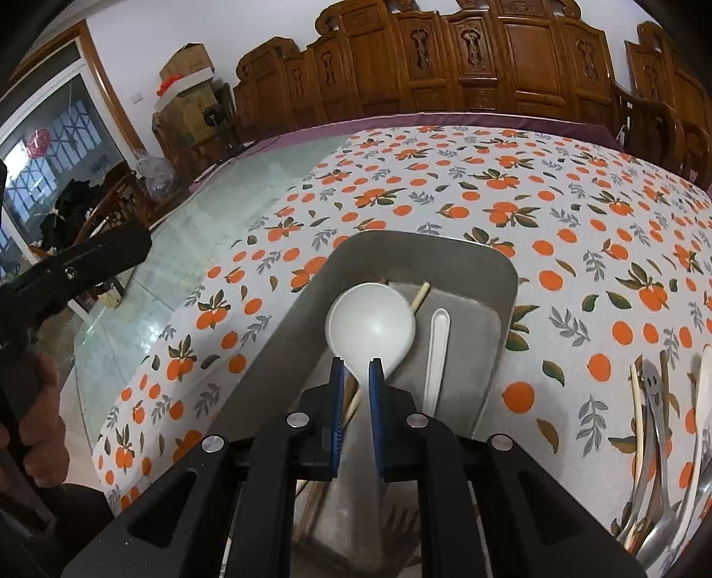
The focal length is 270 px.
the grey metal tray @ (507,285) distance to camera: 0.14 meters.
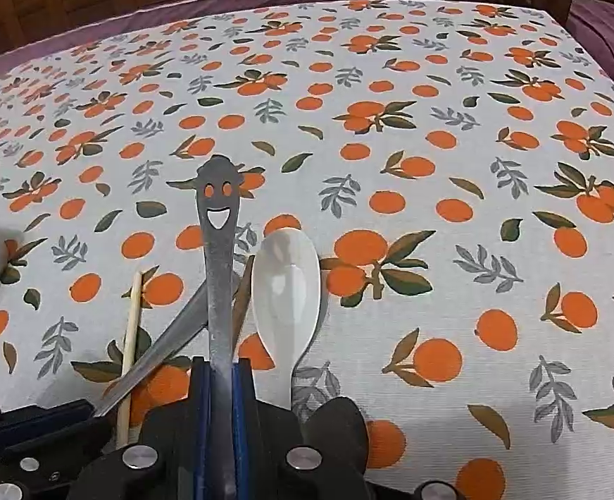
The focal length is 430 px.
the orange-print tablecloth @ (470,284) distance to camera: 0.20 meters.
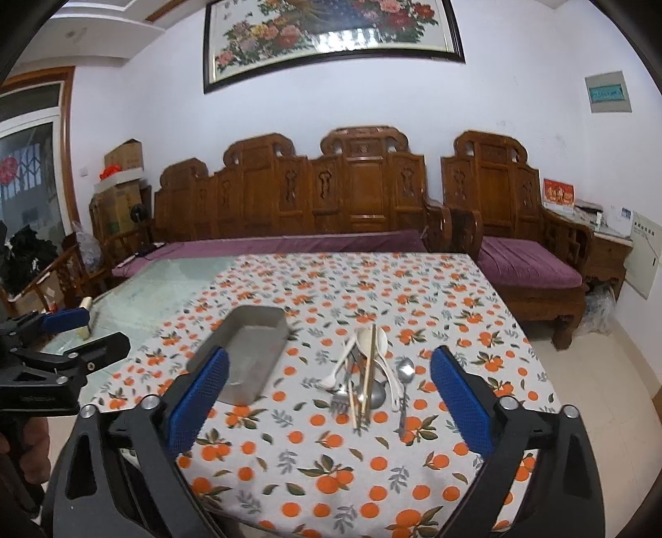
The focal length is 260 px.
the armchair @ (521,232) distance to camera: 1.22 meters.
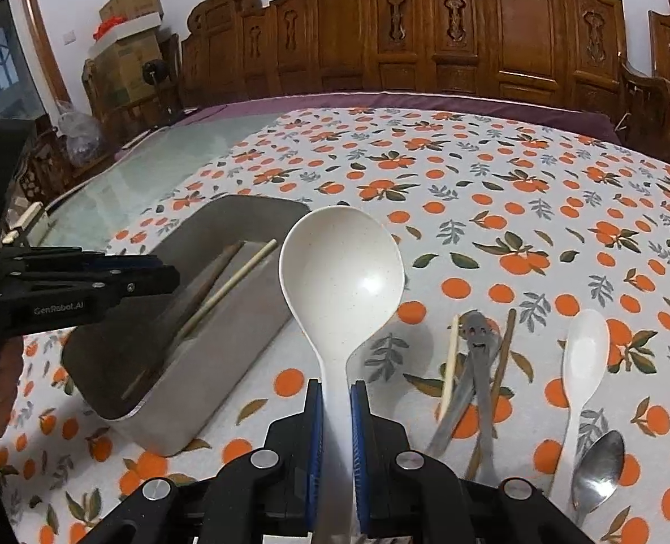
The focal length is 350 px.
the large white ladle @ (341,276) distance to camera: 0.15 meters.
